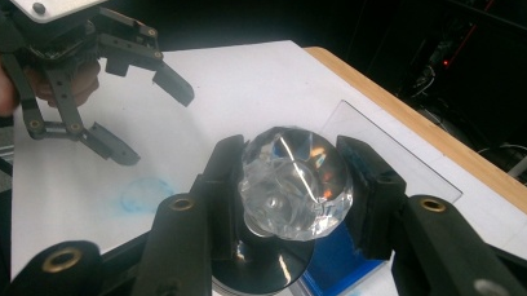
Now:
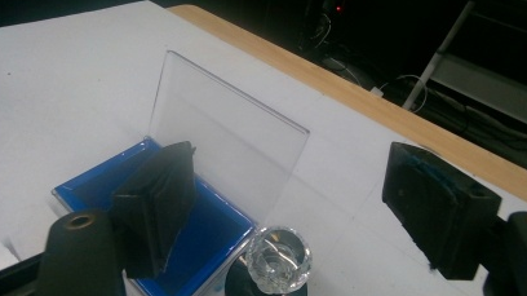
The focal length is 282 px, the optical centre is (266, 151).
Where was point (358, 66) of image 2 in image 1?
[455, 124]
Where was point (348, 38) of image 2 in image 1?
[450, 93]
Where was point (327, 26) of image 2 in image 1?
[430, 78]
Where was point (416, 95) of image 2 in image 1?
[523, 168]
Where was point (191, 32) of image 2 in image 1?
[326, 75]
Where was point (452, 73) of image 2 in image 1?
out of view
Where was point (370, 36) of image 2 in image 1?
[476, 96]
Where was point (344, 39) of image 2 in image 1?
[445, 94]
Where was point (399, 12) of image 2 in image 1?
[519, 77]
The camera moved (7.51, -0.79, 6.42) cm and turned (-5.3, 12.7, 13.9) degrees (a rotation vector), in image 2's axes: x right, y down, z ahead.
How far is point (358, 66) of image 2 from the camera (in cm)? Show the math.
Match in image 1: (455, 124)
Lens distortion: small
Corrected for the turn = (455, 124) rotated by (5.3, -12.7, -13.9) degrees = (365, 68)
Parallax in x = 365 - 358 = 7 px, too small to triangulate
Estimated depth ≈ 186.3 cm
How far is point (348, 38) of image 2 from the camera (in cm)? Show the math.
Match in image 1: (450, 93)
Lens distortion: small
Corrected for the turn = (450, 93) rotated by (5.3, -12.7, -13.9) degrees = (355, 40)
Parallax in x = 355 - 348 = 7 px, too small to triangulate
Estimated depth ≈ 186.8 cm
